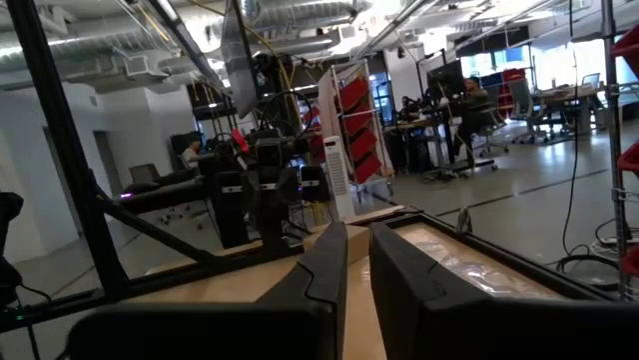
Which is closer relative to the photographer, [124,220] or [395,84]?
[124,220]

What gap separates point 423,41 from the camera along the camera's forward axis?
17.533 ft

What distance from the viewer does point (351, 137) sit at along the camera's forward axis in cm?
446.8

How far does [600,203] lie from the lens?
2645 mm

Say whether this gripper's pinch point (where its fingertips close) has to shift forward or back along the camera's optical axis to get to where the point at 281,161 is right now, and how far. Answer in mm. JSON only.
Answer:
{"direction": "forward", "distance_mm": 490}

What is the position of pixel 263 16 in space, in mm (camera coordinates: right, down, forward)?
(-735, -2040, 4002)

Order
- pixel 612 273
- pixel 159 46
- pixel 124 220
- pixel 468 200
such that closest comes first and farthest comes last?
pixel 124 220, pixel 612 273, pixel 468 200, pixel 159 46

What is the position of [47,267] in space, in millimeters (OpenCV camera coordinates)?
(-3106, 969, 3627)

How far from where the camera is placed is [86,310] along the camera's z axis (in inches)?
27.70

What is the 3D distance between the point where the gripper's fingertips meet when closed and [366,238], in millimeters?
573

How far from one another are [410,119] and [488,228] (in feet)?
8.900

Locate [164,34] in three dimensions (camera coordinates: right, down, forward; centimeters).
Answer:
(-178.8, -165.9, 364.1)

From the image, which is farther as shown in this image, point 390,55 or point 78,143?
point 390,55

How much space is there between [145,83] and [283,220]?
4938 millimetres

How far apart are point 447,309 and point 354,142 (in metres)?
4.482

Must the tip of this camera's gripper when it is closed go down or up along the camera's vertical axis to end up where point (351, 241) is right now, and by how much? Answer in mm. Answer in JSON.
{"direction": "down", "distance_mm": 101}

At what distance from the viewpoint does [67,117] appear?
62.7 centimetres

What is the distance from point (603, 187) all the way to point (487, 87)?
95.42 inches

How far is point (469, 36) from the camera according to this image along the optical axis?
5346 millimetres

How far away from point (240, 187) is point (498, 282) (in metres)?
0.433

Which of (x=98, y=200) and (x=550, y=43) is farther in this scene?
(x=550, y=43)

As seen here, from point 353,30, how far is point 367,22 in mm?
243

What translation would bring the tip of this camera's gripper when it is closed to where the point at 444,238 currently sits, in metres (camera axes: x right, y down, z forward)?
(0.237, 0.097, 0.546)

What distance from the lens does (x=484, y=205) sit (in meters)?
3.217

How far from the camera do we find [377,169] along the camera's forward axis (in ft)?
15.406

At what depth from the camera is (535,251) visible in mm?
2123

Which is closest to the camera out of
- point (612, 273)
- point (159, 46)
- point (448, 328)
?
point (448, 328)
